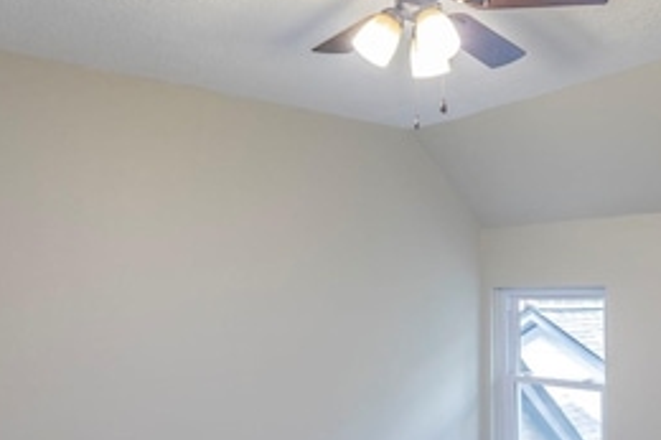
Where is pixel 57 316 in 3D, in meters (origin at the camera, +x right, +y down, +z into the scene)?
(-1.03, 0.41, 2.95)

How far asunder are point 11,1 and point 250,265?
4.61 ft

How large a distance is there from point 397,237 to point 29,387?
1908mm

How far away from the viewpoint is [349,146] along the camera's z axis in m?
3.72

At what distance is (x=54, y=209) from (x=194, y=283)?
0.62 meters

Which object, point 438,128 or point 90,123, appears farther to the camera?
point 438,128

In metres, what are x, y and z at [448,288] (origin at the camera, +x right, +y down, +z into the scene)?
(0.75, 0.43, 4.05)

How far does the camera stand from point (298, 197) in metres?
3.54

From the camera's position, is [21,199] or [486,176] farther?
[486,176]

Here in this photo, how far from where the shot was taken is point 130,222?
10.2 feet

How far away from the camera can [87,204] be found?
3047 mm

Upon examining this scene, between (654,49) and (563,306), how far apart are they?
1.83 m

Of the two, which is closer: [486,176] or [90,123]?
[90,123]

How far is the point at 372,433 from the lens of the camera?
3.63m

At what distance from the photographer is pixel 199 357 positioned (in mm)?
3217

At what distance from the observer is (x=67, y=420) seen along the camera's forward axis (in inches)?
115

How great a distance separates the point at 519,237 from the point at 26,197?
99.5 inches

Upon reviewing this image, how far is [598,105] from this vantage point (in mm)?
2942

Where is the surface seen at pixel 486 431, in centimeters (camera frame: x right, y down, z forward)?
(102, 136, 407)

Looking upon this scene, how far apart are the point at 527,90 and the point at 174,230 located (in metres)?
1.70

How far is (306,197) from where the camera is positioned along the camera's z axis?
3.57m
